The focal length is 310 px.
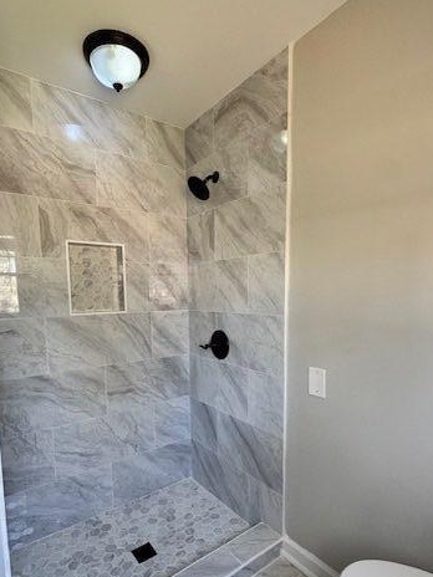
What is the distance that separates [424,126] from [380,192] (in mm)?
210

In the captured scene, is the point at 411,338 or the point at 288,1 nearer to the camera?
the point at 411,338

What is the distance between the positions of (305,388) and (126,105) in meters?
1.80

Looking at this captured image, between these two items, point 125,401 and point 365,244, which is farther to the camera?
point 125,401

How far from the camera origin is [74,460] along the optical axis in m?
1.65

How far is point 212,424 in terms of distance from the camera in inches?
74.9

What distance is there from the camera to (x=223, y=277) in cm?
182

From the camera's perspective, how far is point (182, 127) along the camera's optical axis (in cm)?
215

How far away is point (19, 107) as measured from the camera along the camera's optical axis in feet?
5.32

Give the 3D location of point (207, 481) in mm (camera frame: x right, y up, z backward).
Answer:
(-65, -1314, -1945)

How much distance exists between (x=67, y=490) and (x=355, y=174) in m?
2.11

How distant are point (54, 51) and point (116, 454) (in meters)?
2.07

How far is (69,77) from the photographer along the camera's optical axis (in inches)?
65.2

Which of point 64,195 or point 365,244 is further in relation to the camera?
point 64,195

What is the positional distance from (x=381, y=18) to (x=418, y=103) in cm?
36

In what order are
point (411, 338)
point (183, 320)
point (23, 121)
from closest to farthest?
point (411, 338), point (23, 121), point (183, 320)

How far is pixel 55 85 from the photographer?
1711 millimetres

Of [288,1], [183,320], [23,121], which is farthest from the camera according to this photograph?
[183,320]

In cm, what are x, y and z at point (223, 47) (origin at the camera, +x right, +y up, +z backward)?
(3, 103, -152)

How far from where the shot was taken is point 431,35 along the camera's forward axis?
1.08 metres

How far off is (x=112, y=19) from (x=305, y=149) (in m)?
0.91

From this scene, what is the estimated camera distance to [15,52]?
1.49 metres

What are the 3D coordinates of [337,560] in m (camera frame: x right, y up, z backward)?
(0.52, -1.17, -1.21)
